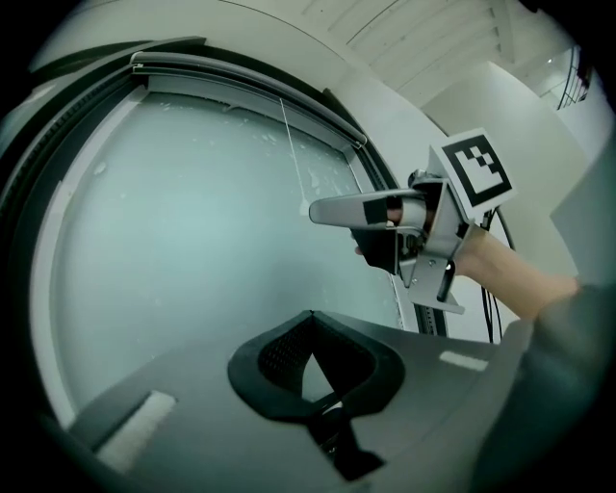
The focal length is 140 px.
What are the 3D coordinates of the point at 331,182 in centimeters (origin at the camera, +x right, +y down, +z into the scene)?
(7.2, -19.5, 44.6)

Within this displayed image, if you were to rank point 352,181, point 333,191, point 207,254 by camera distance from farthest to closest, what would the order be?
point 352,181 → point 333,191 → point 207,254

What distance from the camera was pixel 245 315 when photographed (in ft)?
0.616

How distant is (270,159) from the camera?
32.9 cm

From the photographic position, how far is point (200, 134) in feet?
0.777

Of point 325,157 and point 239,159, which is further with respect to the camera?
point 325,157

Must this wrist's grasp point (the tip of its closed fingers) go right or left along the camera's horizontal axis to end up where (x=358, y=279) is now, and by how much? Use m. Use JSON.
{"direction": "right", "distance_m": 0.117}

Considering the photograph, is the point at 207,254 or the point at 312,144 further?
the point at 312,144

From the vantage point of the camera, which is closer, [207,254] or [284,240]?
[207,254]

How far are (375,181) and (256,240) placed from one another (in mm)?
508

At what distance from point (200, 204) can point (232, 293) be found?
0.152 m

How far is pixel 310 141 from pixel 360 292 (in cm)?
54.0

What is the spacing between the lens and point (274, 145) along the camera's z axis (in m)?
0.357

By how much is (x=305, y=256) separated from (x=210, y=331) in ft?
0.664

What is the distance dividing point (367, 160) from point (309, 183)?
1.157 ft

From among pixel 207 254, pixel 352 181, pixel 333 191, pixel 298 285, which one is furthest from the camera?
pixel 352 181

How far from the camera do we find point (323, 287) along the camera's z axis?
28.3 centimetres

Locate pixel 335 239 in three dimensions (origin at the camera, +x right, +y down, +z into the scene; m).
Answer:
(0.064, -0.009, 0.355)

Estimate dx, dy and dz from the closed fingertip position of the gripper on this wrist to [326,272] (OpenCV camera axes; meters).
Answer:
(0.029, 0.008, 0.192)

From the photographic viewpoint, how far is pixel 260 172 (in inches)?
11.63

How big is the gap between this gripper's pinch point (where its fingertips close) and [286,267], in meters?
0.152

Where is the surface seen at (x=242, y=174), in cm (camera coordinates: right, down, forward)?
(-13.8, -14.0, 26.7)

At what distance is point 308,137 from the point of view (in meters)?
0.488

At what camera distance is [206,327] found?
15.2 centimetres

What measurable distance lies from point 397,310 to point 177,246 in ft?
1.877

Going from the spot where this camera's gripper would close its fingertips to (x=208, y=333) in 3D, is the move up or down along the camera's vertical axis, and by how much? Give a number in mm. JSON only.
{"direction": "down", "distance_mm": 67}

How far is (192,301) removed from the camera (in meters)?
0.155
